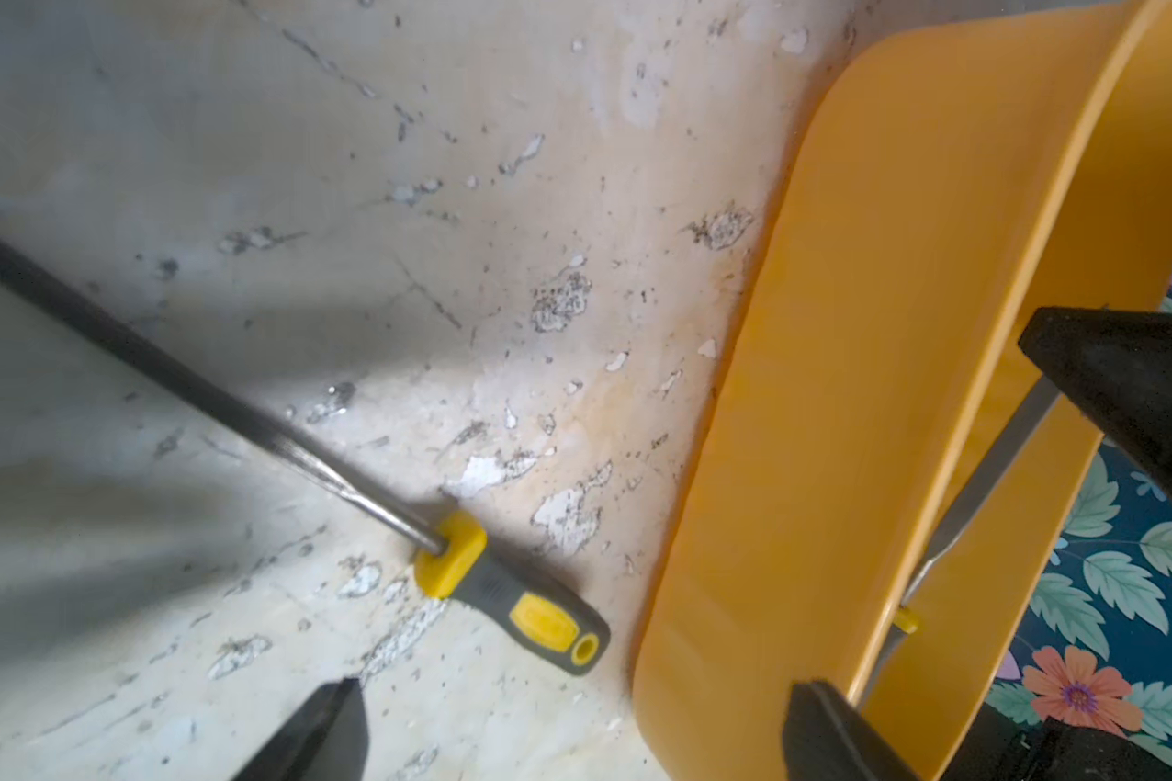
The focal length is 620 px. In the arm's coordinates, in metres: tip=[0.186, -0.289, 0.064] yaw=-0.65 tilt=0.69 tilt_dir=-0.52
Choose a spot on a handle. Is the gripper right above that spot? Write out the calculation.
Handle: pixel (525, 599)
Spot straight below the gripper: (454, 565)
Gap right in the image ≈ 0.015 m
Gap up in the image ≈ -0.015 m
Image right, in the arm's axes = (cos(yaw), sin(yaw)) = (cos(-0.65), sin(-0.65)) = (0.796, -0.605)
Image up, in the arm's axes = (-sin(yaw), cos(yaw)) = (0.605, 0.796)
Move = gap right × image right + gap up × image up = 0.015 × (0.796, -0.605) + (-0.015) × (0.605, 0.796) = (0.003, -0.021) m
New position = tip + move = (0.186, -0.289) + (0.003, -0.021) = (0.189, -0.310) m
Length of the move = √(0.003² + (-0.021)²) = 0.021 m
Lined up (within 0.02 m)? 0.021 ≥ 0.02, so no
